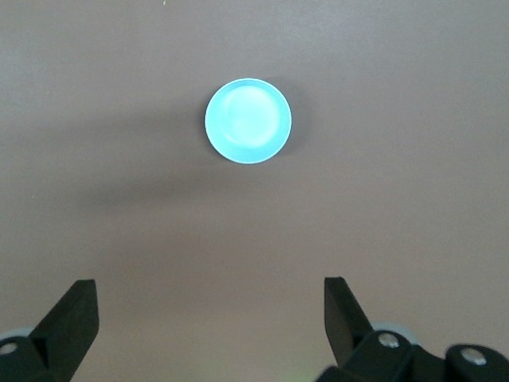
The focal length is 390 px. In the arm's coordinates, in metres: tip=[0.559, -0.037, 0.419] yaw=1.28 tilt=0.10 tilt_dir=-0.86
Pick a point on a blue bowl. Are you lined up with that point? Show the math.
Blue bowl: pixel (248, 115)
Spot straight below the gripper: (241, 127)
Error right in the picture ~ 0.010 m
Error up in the picture ~ 0.019 m
Picture right, in the arm's axes = (cos(yaw), sin(yaw)) = (cos(1.28), sin(1.28)) = (0.287, 0.958)
Picture up, in the arm's axes = (-sin(yaw), cos(yaw)) = (-0.958, 0.287)
Move = error right * picture right + error up * picture up = 0.010 * (0.287, 0.958) + 0.019 * (-0.958, 0.287) = (-0.015, 0.015) m
Target = tip + move = (0.559, -0.037) + (-0.015, 0.015) = (0.544, -0.022) m
Distance to move = sqrt((-0.015)**2 + 0.015**2) = 0.021 m
Lined up (within 0.02 m)? 0.021 >= 0.02, so no
